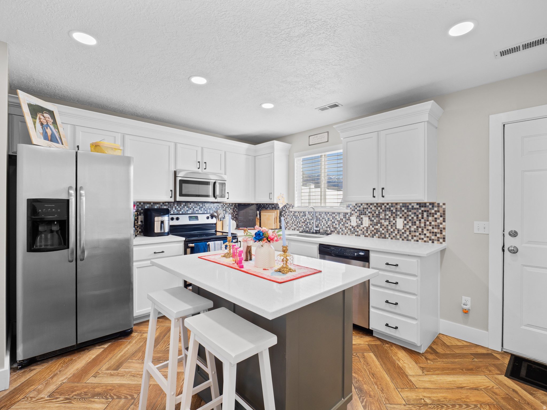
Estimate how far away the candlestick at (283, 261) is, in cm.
149.0
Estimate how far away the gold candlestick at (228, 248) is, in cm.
198.1
